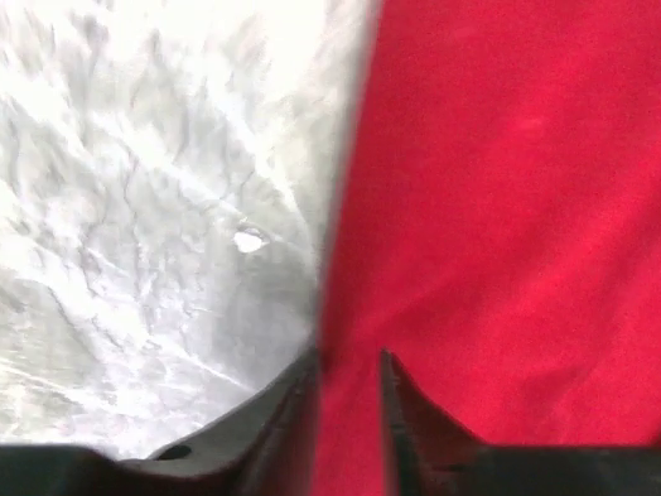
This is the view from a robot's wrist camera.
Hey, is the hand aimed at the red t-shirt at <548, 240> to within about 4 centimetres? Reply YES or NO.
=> NO
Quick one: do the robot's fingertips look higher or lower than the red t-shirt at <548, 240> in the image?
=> lower
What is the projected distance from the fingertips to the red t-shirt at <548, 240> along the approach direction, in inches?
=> 1.1
